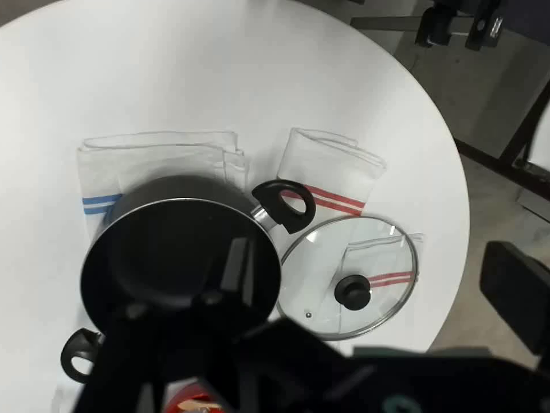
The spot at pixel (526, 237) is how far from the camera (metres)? approximately 2.002 m
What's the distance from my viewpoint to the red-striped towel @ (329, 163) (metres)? approximately 0.608 m
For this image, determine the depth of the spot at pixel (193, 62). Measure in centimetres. approximately 52.0 cm
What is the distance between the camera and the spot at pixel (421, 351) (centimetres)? approximately 81.3 cm
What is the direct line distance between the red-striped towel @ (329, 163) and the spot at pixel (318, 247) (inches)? approximately 5.5 in
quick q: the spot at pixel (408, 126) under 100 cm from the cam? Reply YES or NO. YES
